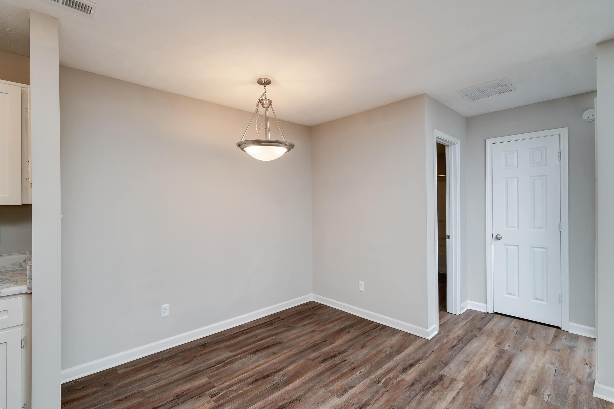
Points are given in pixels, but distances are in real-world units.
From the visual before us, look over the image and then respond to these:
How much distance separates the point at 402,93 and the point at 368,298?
2496 mm

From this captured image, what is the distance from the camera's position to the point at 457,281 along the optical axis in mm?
3881

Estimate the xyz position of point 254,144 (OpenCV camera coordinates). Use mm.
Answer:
(-450, -518, 2516)

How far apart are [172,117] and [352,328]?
10.2 feet

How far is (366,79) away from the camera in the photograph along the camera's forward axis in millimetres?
2840

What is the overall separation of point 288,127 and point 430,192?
215 centimetres

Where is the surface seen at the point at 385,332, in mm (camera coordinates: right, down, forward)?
(892, 1463, 3346)

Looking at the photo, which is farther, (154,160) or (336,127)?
(336,127)

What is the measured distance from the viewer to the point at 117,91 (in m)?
2.76

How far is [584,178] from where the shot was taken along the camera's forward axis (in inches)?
126

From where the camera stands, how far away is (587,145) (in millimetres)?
3201

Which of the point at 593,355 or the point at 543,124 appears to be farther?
the point at 543,124

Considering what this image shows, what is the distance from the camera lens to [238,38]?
2.13 m

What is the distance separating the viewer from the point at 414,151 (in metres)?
3.28

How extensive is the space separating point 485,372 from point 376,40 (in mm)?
2890

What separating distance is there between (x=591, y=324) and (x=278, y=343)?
3358 mm

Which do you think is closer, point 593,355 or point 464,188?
point 593,355

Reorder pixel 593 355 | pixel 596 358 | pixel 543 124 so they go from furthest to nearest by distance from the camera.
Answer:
pixel 543 124
pixel 593 355
pixel 596 358

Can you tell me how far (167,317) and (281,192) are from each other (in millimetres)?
2036

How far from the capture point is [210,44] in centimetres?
220

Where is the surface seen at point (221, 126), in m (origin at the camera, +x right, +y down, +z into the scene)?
(-1.02, -0.92, 3.50)

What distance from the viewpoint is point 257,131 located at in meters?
3.85

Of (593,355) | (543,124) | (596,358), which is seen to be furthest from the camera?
(543,124)
